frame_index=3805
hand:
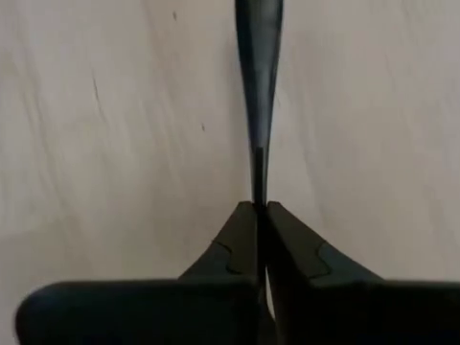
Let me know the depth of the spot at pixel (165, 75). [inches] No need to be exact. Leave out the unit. 5
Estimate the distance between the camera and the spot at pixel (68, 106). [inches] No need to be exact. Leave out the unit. 5
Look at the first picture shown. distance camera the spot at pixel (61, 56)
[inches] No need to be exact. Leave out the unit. 5
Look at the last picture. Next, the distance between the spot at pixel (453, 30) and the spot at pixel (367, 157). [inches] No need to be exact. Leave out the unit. 3
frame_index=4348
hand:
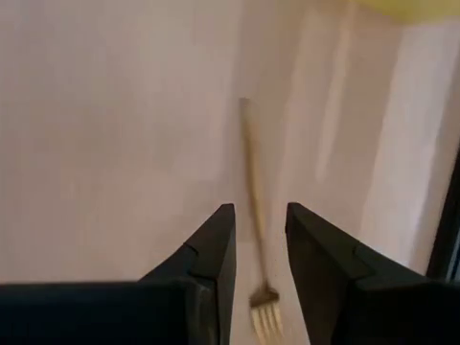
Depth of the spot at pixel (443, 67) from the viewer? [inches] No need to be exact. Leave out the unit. 11
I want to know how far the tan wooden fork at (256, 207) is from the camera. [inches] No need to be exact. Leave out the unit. 10
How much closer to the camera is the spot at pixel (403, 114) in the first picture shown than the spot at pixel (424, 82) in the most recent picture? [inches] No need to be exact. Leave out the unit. 6
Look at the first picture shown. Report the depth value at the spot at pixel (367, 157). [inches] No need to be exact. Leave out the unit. 5
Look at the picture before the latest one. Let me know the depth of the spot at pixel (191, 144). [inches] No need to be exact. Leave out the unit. 5
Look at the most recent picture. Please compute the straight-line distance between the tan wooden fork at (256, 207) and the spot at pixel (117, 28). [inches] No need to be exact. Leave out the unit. 6
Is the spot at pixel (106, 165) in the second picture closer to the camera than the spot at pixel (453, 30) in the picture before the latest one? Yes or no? no
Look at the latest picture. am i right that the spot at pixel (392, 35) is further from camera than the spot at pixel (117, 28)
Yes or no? yes
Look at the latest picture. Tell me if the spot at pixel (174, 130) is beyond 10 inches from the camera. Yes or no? no
